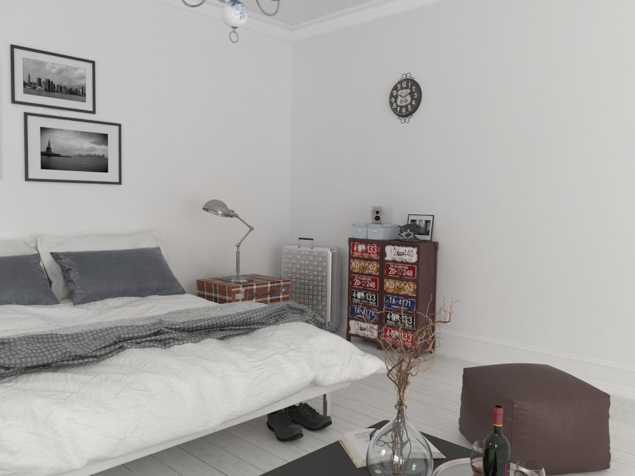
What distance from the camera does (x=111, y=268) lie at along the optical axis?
3804 mm

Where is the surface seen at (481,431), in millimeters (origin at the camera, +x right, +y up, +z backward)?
(784, -924, -2630)

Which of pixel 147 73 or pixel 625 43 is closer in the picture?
pixel 625 43

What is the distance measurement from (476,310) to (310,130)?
2450 mm

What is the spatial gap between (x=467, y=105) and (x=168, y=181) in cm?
257

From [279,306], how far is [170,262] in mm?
1946

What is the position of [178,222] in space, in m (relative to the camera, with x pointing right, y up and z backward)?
(-1.22, 0.14, -4.86)

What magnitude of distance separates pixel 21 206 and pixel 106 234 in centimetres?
60

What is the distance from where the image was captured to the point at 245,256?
5.42 m

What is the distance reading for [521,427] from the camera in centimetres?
247

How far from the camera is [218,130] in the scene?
16.7 ft

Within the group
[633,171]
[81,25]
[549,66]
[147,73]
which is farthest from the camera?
[147,73]

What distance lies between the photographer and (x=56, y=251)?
388 centimetres

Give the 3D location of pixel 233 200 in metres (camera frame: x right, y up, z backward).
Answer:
(-0.81, 0.36, -5.27)

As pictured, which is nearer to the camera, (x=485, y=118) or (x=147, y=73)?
(x=485, y=118)

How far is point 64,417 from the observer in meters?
1.96

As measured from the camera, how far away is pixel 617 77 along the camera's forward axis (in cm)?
359

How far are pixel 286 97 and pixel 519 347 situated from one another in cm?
332

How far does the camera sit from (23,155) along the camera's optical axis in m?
3.92

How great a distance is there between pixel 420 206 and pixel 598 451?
253cm

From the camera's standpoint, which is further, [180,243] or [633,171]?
[180,243]

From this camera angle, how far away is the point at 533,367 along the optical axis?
9.16 feet

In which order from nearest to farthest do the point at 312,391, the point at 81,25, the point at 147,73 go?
1. the point at 312,391
2. the point at 81,25
3. the point at 147,73
